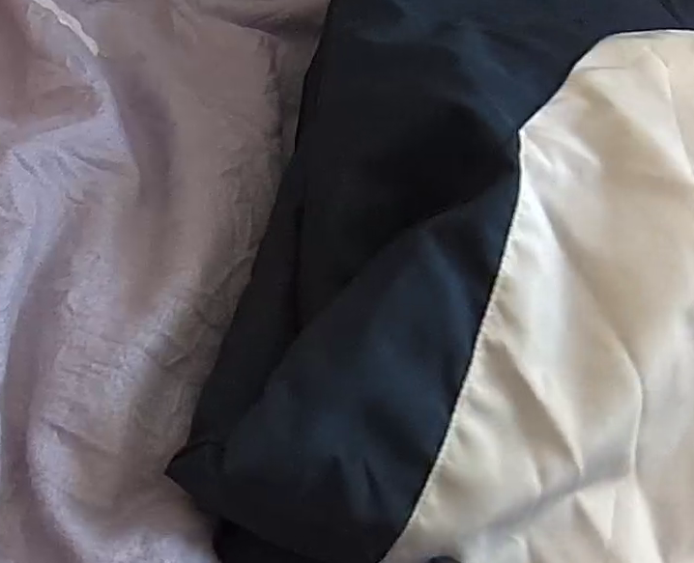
What distance separates the point at 684,373 from the camera in inches?
Answer: ~6.8 inches
What distance separates the point at 286,115 from the camera in inches?
Answer: ~9.7 inches
What distance separates the point at 39,148 from the camera in inches?
Answer: ~8.1 inches
What distance separates the point at 233,345 from the camera in inches?
Answer: ~7.1 inches
What distance separates the point at 207,273 from the camera in inches?
Answer: ~7.6 inches
What distance separates the point at 211,408 from the camera in inches?
Answer: ~6.6 inches
Depth of the point at 484,170 from the viewer in inches?
Answer: ~7.3 inches
Judging from the image, how far is the point at 211,408 from the point at 684,373 in inches?
Answer: ~4.8 inches
